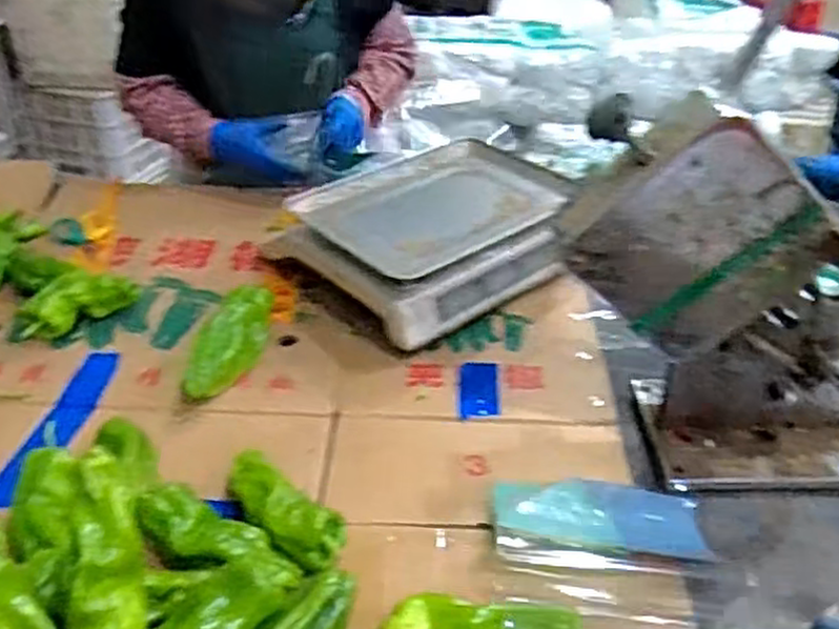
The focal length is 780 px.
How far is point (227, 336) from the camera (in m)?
0.855
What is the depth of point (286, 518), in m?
0.661
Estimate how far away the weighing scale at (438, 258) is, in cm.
103.6
